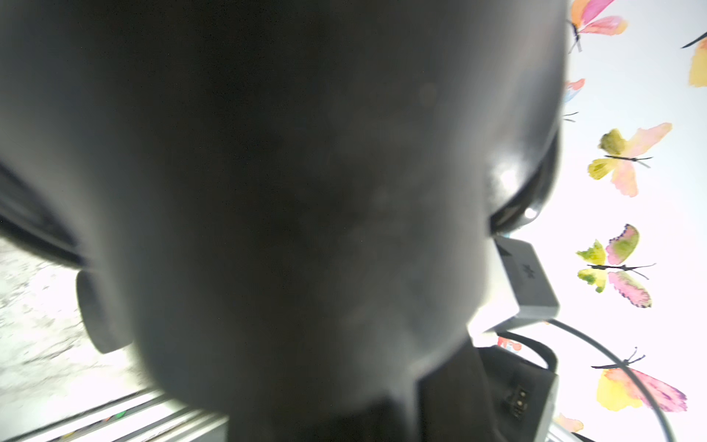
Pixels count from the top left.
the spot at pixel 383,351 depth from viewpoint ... 2 in
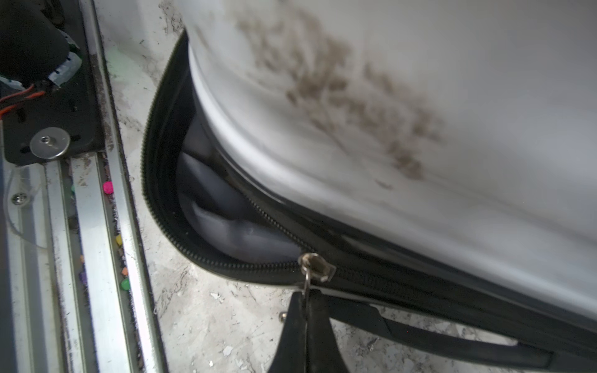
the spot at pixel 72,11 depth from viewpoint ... 9 in
